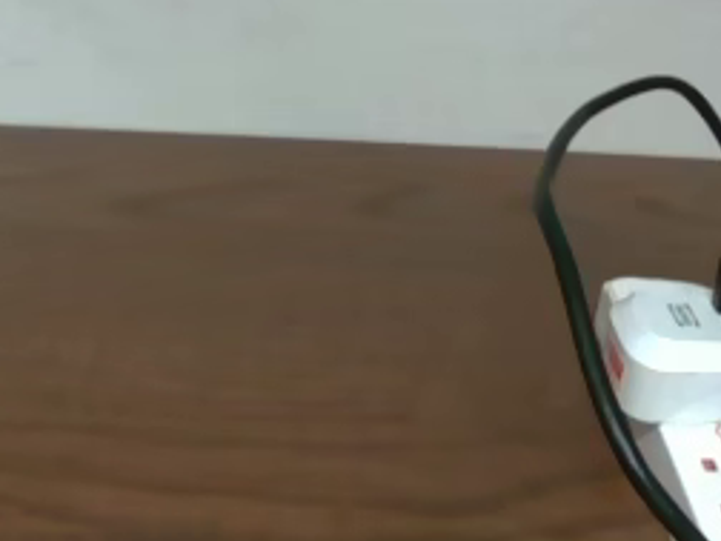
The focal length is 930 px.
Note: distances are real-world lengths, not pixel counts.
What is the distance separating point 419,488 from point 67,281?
213 mm

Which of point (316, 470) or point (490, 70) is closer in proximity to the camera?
point (316, 470)

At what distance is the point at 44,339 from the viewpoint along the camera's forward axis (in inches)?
16.26

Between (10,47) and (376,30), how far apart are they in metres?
0.23

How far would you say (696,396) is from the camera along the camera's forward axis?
33.1 cm

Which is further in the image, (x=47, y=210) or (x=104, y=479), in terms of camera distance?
(x=47, y=210)

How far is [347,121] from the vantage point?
2.023 feet

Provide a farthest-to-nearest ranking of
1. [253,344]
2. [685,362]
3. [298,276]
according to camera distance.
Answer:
[298,276] > [253,344] > [685,362]

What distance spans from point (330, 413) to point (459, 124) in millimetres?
297

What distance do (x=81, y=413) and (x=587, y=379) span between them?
0.680ft

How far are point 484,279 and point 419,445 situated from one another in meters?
0.13

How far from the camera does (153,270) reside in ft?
1.53

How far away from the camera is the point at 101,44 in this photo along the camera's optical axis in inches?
23.31

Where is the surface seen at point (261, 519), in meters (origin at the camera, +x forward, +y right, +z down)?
(0.324, -0.034, 0.087)

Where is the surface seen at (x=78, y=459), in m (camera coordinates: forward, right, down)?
(0.348, -0.104, 0.070)

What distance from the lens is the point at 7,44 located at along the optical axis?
1.945ft

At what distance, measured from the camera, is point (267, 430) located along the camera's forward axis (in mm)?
365

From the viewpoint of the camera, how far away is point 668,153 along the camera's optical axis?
24.44 inches

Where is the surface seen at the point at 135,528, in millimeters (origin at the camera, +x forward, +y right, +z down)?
(319, -76, 88)

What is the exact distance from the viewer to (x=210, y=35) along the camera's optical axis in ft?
1.93

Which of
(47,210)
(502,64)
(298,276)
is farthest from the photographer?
(502,64)

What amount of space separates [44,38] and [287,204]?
0.20 metres

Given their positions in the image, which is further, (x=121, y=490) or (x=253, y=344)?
(x=253, y=344)
